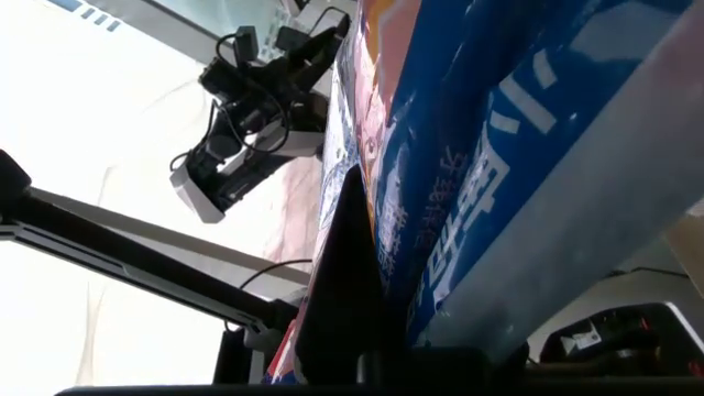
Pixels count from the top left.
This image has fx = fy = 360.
Where along the depth axis is the spot at pixel (579, 339), counting from the camera?
A) 5.389 m
B) 1.709 m
C) 0.962 m
D) 3.035 m
Answer: C
How far does the camera sit from the spot at pixel (663, 350)?
A) 0.820 m
B) 1.505 m
Answer: A
Let me know whether the spot at pixel (189, 255) is farther from the camera than 0.9 m.
A) Yes
B) No
Answer: A
does the camera sit more than 1.9 m from the spot at pixel (637, 320)
A) Yes
B) No
Answer: B
Estimate the distance that separates the spot at pixel (189, 255) and the spot at pixel (637, 320).
A) 1.841 m
B) 2.917 m
Answer: A
